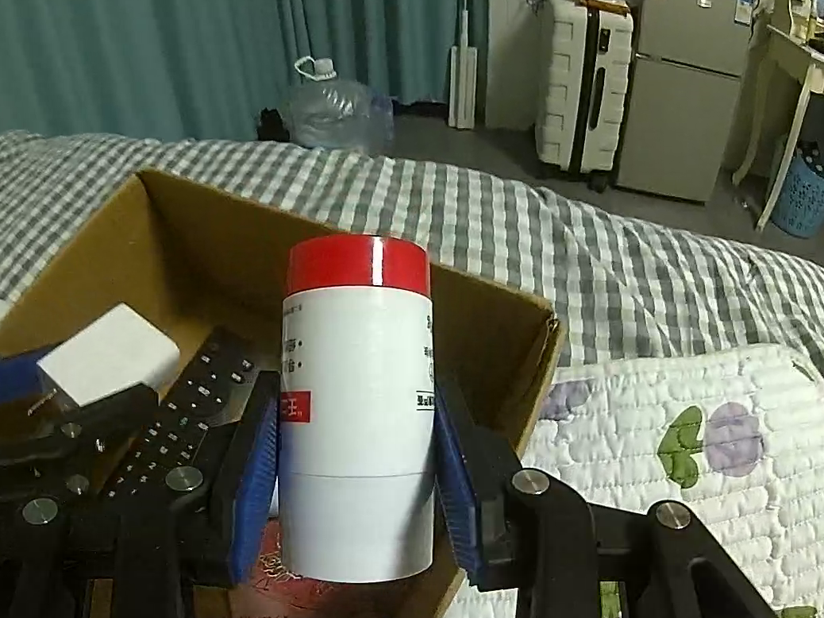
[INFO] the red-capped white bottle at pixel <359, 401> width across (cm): 3.2
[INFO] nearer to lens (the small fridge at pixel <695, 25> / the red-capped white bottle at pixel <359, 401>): red-capped white bottle
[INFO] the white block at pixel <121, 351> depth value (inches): 7.1
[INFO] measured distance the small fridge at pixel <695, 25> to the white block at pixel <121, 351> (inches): 65.4
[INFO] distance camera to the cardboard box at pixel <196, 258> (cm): 27.7
